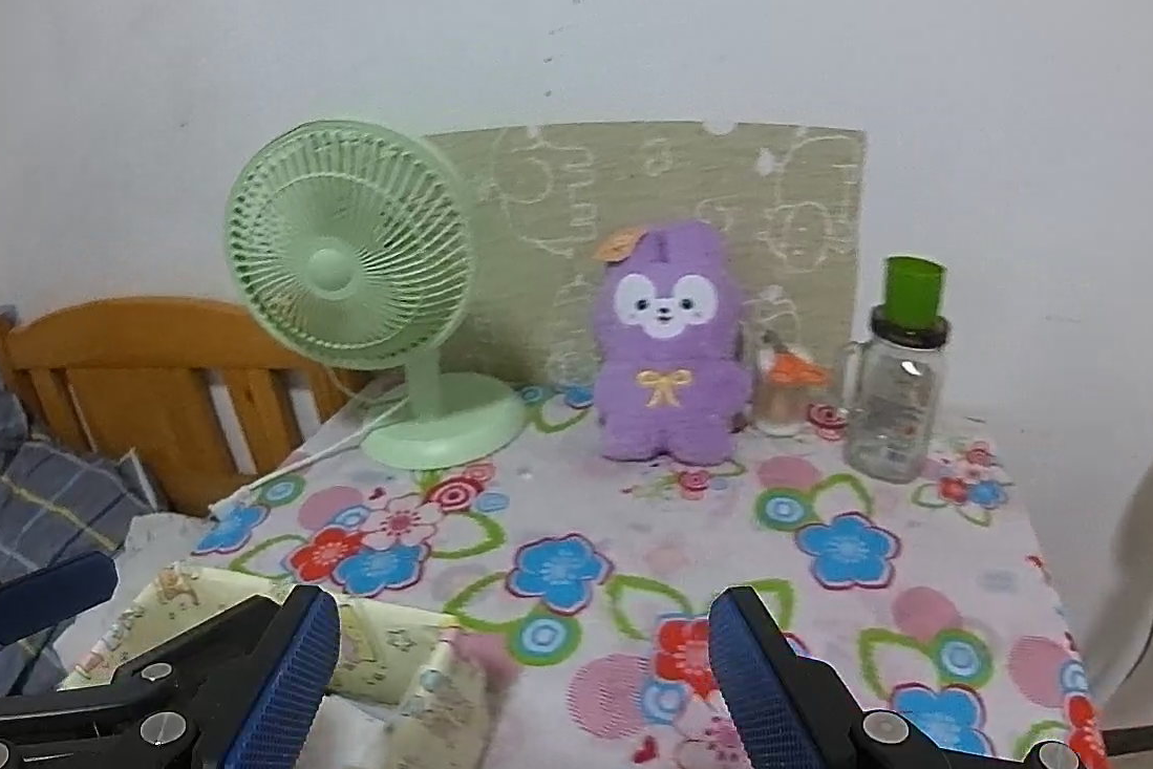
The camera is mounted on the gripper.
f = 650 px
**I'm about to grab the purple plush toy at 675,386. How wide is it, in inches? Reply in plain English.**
The real width of the purple plush toy at 675,386 is roughly 4.9 in.

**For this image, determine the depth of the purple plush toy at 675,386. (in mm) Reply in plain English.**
The distance between the lens and the purple plush toy at 675,386 is 537 mm.

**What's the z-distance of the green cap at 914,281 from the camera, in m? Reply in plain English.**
The range from the camera to the green cap at 914,281 is 0.423 m.

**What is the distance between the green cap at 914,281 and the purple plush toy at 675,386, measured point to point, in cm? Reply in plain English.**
A string stretched from the green cap at 914,281 to the purple plush toy at 675,386 would measure 22.1 cm.

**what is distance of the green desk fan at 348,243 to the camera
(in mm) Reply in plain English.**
The z-distance from the camera to the green desk fan at 348,243 is 453 mm.

